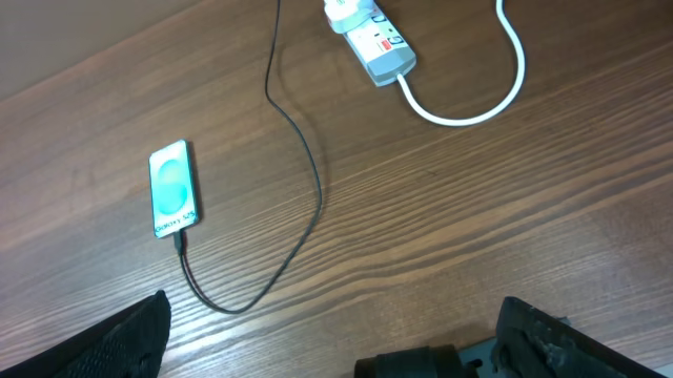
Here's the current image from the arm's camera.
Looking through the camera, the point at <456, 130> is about 424 mm away.
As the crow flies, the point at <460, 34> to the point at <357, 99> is 174 mm.
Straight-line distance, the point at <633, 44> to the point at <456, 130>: 234 mm.
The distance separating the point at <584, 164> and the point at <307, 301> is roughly 342 mm.
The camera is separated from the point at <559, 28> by 444 mm.
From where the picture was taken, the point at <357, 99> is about 482 mm away.
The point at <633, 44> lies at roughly 409 mm from the camera.
